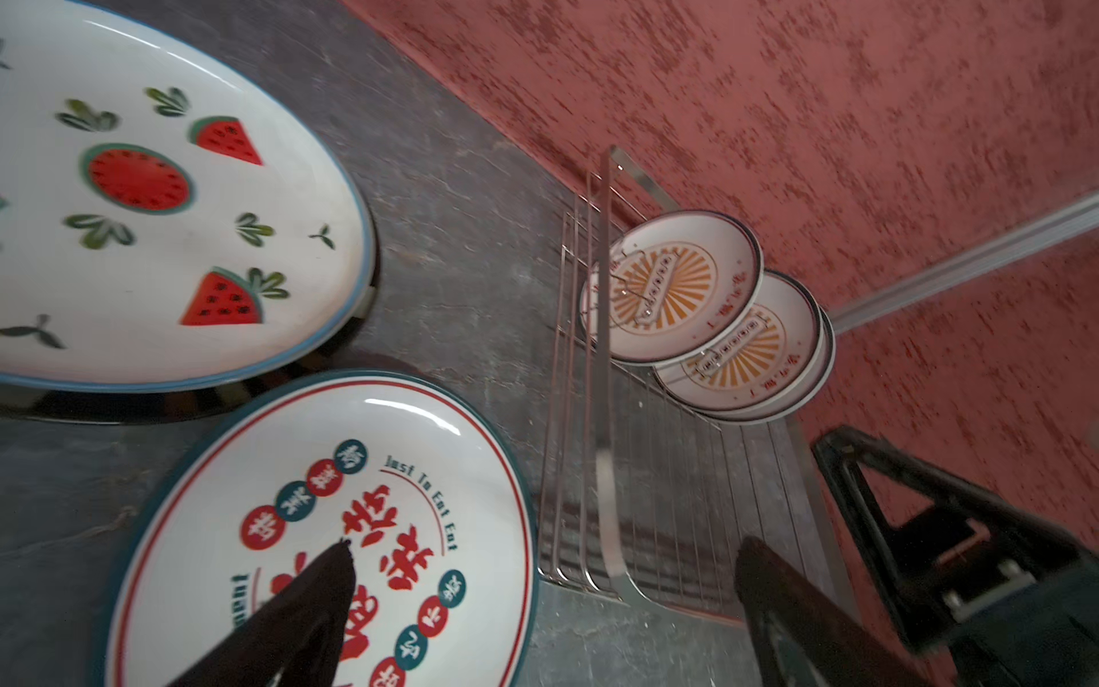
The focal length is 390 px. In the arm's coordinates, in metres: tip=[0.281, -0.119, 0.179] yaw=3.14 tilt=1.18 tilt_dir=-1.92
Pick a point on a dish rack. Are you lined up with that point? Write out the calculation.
Dish rack: at (639, 528)
Spot straight below the gripper: (335, 595)
Gap right in the image ≈ 0.258 m
Gap up in the image ≈ 0.055 m
Image right, in the arm's axes = (cos(yaw), sin(yaw)) = (cos(3.14), sin(3.14)) = (-1.000, 0.002)
Image up, in the arm's axes = (-sin(yaw), cos(yaw)) = (-0.002, -1.000)
Move = gap right * image right + gap up * image up = 0.258 * (-1.000, 0.002) + 0.055 * (-0.002, -1.000) = (-0.258, -0.054) m
Goal = tip + move = (0.281, -0.119) + (-0.258, -0.054) = (0.023, -0.173) m
Length of the move = sqrt((-0.258)^2 + (-0.054)^2) = 0.264 m
Lined up (within 0.02 m)? 0.264 >= 0.02, so no
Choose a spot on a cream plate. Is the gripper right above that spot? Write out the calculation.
Cream plate: at (688, 261)
Spot straight below the gripper: (335, 595)
Gap right in the image ≈ 0.224 m
Gap up in the image ≈ 0.264 m
Image right, in the arm's axes = (cos(yaw), sin(yaw)) = (cos(3.14), sin(3.14)) = (-1.000, 0.002)
Image up, in the arm's axes = (-sin(yaw), cos(yaw)) = (-0.002, -1.000)
Move = gap right * image right + gap up * image up = 0.224 * (-1.000, 0.002) + 0.264 * (-0.002, -1.000) = (-0.225, -0.264) m
Goal = tip + move = (0.281, -0.119) + (-0.225, -0.264) = (0.056, -0.383) m
Length of the move = sqrt((-0.225)^2 + (-0.264)^2) = 0.347 m
Lined up (within 0.02 m)? 0.347 >= 0.02, so no
